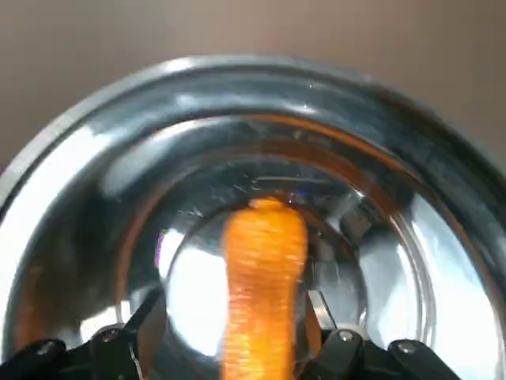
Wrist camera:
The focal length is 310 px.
Q: how far are the fingertips from the orange corn?
(A) 60 mm (B) 22 mm (C) 36 mm (D) 100 mm
(B) 22 mm
